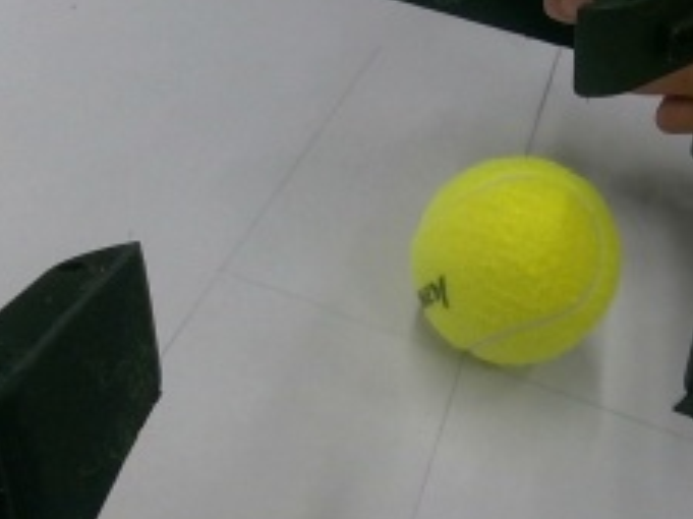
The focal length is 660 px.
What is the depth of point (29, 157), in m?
0.262
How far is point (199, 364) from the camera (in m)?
0.210
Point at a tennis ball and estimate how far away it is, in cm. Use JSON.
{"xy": [514, 254], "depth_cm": 18.4}
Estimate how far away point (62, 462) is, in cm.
7.1
